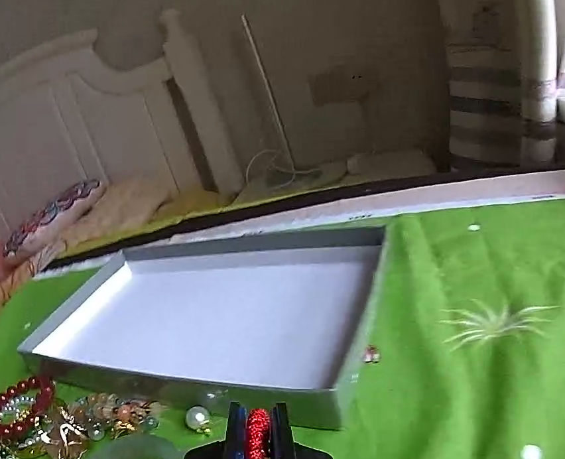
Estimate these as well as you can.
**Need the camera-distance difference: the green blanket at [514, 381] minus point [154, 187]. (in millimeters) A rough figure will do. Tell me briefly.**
-1030 millimeters.

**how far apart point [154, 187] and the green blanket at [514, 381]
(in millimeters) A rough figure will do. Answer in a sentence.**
The distance is about 1168 millimeters.

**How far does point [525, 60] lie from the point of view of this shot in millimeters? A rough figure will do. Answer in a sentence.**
It's 464 millimeters away.

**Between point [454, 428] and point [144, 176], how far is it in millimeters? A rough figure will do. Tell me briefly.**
1228 millimeters or so.

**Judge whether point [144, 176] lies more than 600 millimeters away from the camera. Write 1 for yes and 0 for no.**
1

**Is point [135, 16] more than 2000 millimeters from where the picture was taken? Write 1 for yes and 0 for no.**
0

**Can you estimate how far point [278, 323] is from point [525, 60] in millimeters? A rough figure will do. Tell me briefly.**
Estimated: 498 millimeters.

